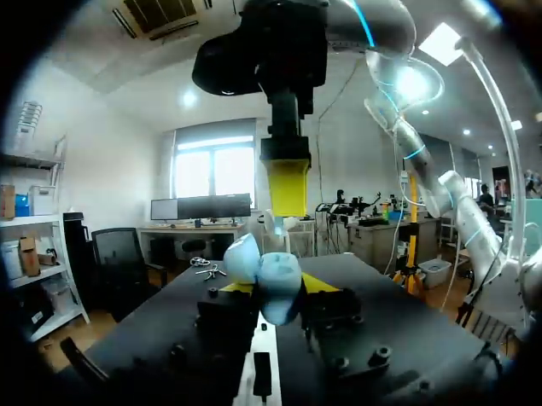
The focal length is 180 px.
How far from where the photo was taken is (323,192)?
2802mm

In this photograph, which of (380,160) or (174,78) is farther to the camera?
(380,160)

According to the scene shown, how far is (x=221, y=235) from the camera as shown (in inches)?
87.78

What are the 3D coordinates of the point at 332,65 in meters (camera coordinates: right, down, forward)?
(0.713, -1.668, 1.595)

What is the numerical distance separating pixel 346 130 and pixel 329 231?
181.7cm

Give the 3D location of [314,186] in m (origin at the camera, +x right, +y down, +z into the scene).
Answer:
(0.698, -0.270, 2.828)

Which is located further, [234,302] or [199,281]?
[199,281]

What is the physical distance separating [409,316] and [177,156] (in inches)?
142.48

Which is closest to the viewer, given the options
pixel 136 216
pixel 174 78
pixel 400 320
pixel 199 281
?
pixel 400 320

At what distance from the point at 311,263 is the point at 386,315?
16.32 inches

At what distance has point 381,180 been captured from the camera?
2.721 metres

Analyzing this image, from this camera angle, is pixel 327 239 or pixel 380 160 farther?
pixel 380 160

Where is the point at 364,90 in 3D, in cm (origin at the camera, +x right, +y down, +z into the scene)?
(134.5, -165.6, 198.3)

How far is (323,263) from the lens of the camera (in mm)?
630

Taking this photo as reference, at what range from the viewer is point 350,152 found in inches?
109.34

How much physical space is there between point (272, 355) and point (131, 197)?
9.539ft

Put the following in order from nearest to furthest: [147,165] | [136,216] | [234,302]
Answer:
[234,302] < [136,216] < [147,165]

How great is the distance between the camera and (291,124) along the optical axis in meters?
0.092

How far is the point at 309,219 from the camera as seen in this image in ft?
8.250

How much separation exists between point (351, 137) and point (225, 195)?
90.80 inches

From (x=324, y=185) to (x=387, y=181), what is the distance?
1.226 meters

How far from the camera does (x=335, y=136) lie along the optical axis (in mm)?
2796

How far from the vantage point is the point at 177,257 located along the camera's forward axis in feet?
8.678
